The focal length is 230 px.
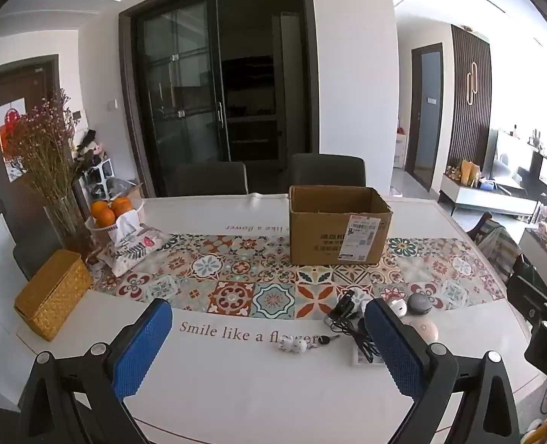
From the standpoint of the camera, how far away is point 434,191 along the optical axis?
259.2 centimetres

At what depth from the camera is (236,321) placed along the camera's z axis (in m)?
0.442

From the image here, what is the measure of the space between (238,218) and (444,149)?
111.93 inches

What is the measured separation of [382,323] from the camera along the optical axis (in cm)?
8.8

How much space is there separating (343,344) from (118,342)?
41.2 centimetres

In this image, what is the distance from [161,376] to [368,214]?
540 millimetres

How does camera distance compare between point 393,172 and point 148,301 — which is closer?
point 148,301

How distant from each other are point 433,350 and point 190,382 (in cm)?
40.4

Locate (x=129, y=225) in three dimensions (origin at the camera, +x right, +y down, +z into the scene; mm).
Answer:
(-427, 6, 597)

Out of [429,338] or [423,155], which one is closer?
[429,338]

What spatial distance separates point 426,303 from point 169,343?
0.546 metres

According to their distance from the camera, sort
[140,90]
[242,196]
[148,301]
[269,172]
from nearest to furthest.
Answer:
[148,301] < [242,196] < [140,90] < [269,172]

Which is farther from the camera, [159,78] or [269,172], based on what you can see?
[269,172]

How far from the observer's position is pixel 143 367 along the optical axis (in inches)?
2.77

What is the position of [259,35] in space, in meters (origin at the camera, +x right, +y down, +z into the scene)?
(-0.103, -1.521, 1.444)

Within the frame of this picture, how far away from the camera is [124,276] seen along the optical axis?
555 millimetres

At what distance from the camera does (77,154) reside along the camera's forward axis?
154.3 cm

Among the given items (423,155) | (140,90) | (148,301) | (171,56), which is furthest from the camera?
(423,155)

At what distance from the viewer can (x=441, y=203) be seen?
241.2cm

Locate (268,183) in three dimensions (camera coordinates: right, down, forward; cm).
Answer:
(-6.1, -50.3, 300.5)

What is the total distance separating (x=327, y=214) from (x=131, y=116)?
1.941 m

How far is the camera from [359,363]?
341 mm

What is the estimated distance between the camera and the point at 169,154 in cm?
190.3
